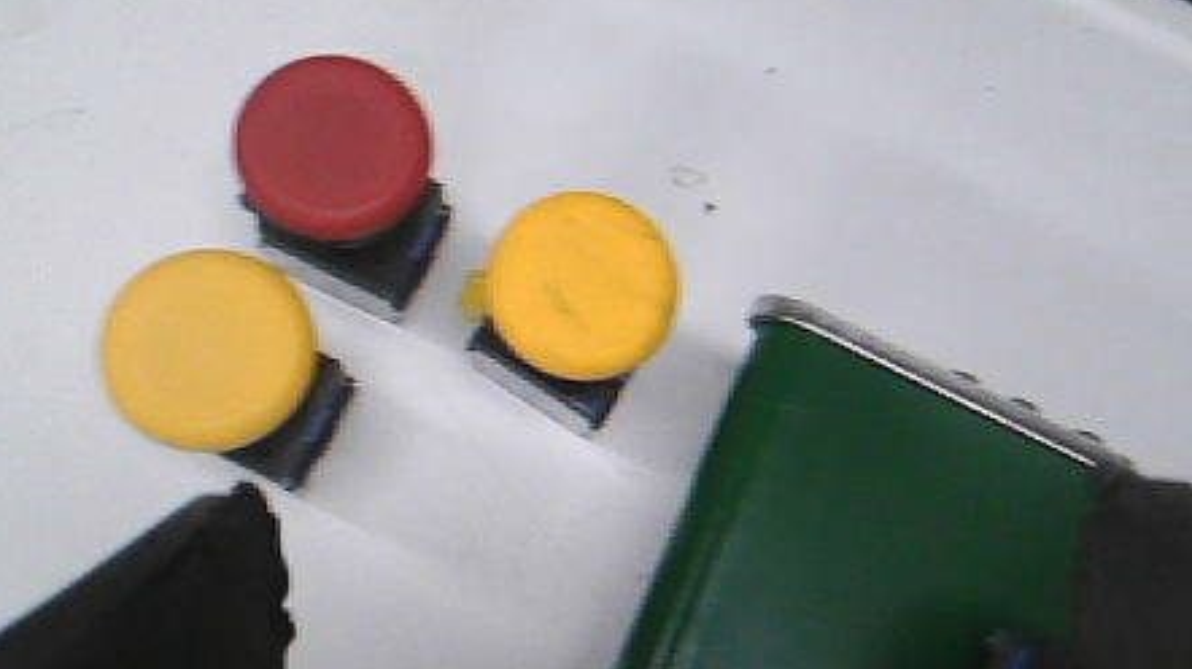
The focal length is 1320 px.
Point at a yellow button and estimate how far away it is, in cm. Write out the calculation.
Pixel: (211, 333)
Opposite edges: (103, 350), (316, 350)
Span in the image = 316 − 103 = 213 px
True span ≈ 3.7 cm
Depth = focal length × true span / span in the image = 1320 × 3.7 / 213 = 22.9 cm
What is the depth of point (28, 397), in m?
0.31
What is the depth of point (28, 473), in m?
0.30
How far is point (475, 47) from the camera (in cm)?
34.9
